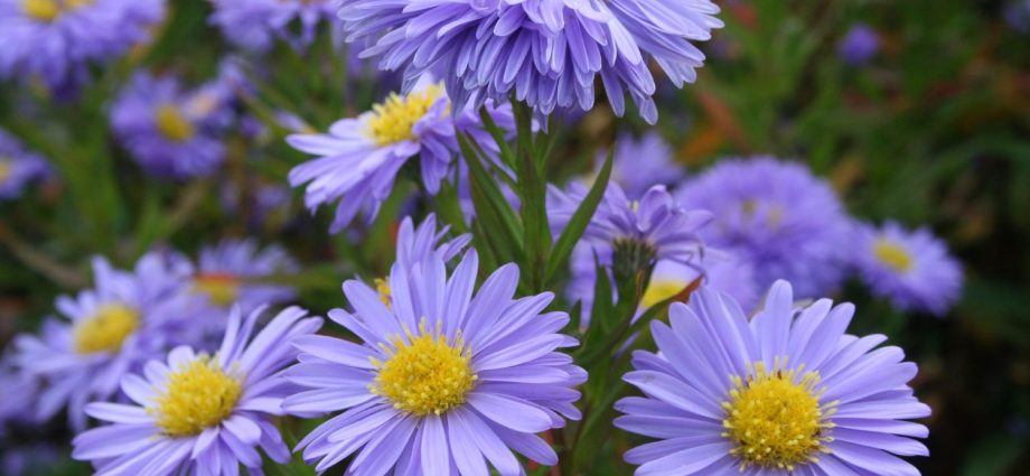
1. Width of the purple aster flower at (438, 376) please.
3.3 centimeters.
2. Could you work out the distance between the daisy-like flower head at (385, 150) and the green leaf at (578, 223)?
3.1 centimeters.
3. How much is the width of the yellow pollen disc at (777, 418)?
1.3 centimeters.
